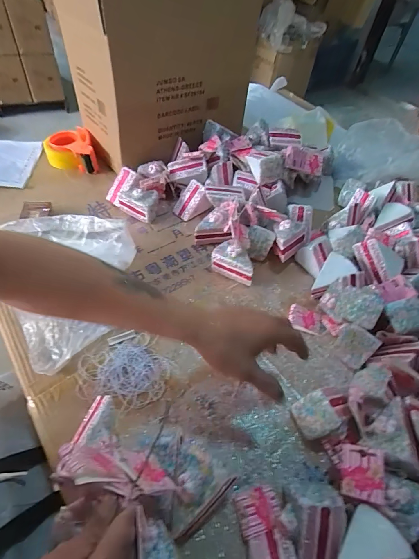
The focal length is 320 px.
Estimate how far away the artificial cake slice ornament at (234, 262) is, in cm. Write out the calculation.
Opposite edges: (233, 239), (233, 280)
Physical size ~ 8.1 cm
Apparent size = 280 - 239 = 41 px
Depth = focal length * physical size / apparent size = 320 * 8.1 / 41 = 63.2 cm
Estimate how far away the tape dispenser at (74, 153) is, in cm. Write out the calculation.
Opposite edges: (43, 150), (94, 150)
Physical size ~ 13.2 cm
Apparent size = 94 - 43 = 51 px
Depth = focal length * physical size / apparent size = 320 * 13.2 / 51 = 82.8 cm
